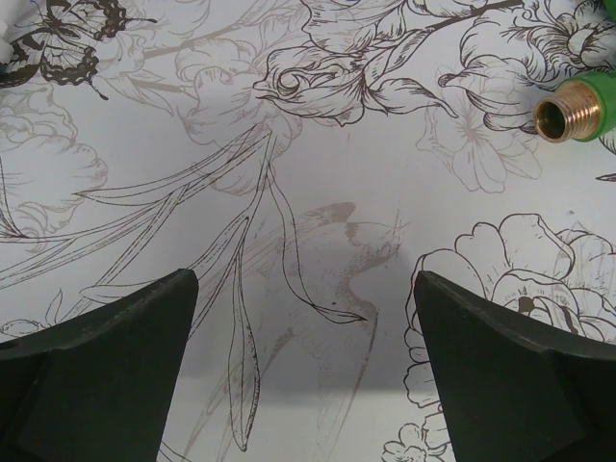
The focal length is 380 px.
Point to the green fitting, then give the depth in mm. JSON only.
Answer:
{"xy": [573, 106], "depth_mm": 146}

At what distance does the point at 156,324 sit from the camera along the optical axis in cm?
11.2

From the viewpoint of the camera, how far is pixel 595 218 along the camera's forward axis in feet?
0.530

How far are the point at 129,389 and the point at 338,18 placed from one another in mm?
178

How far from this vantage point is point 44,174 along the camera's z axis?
0.568 feet

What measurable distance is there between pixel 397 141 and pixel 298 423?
0.128 m

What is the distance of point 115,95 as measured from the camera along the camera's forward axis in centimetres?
17.9

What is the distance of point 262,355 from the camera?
0.157m

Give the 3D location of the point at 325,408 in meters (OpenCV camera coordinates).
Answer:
(0.007, 0.072, 0.153)

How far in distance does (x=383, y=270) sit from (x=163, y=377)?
0.307 ft

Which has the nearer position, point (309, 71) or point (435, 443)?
point (435, 443)

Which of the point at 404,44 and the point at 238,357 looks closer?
the point at 238,357

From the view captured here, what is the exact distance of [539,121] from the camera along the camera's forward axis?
0.161 metres

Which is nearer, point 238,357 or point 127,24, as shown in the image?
point 238,357

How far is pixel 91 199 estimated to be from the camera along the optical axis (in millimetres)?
170

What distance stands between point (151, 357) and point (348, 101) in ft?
0.438

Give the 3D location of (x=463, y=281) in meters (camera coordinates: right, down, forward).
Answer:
(0.066, 0.021, 0.159)

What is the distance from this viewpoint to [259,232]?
166 millimetres
